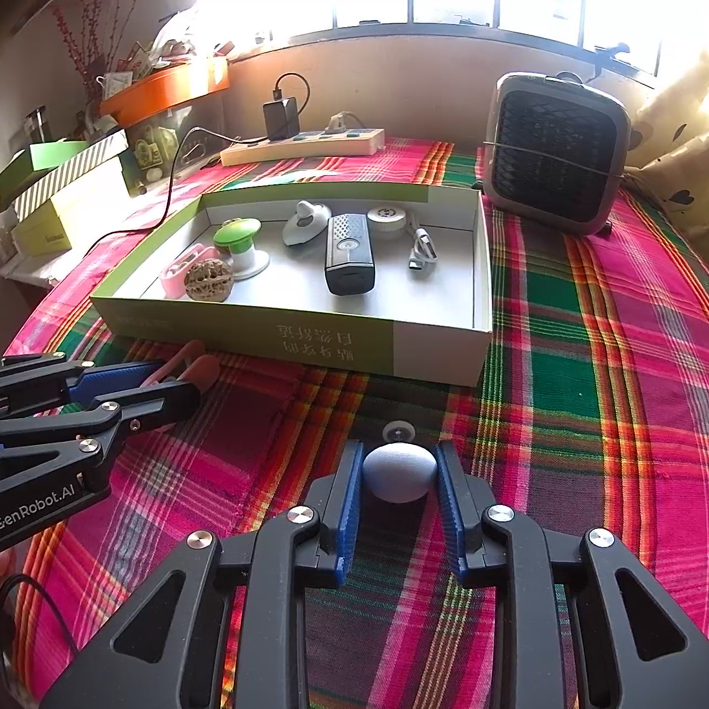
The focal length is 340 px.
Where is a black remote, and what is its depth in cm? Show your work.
Location: (348, 250)
Endpoints: (325, 254), (372, 254)
Span in the image = 372 - 325 = 47 px
Real span ≈ 2.6 cm
Distance = focal length × real span / span in the image = 340 × 2.6 / 47 = 18.8 cm
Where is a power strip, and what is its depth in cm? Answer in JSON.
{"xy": [354, 141], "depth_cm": 36.7}
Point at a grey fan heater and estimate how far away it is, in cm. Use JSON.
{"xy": [557, 136], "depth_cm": 18.9}
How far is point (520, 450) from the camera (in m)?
0.130
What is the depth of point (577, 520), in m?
0.109
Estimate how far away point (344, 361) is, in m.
0.148
